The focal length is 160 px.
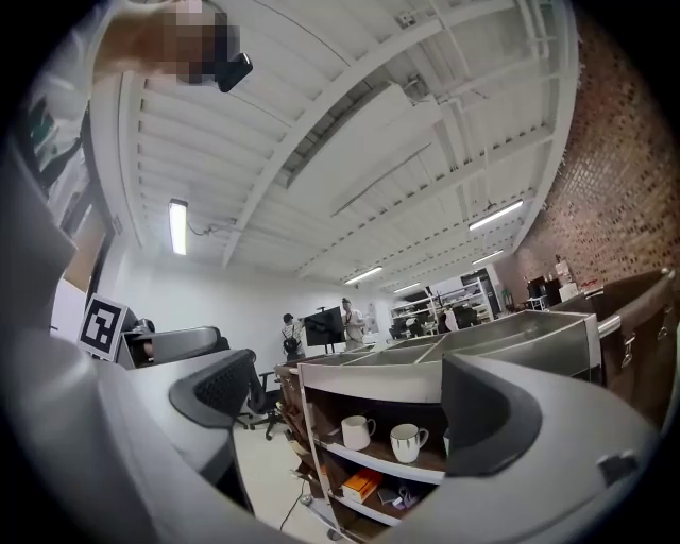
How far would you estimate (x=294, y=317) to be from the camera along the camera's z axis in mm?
3829

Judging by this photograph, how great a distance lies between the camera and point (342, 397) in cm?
58.6

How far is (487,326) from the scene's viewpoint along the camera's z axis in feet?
1.54
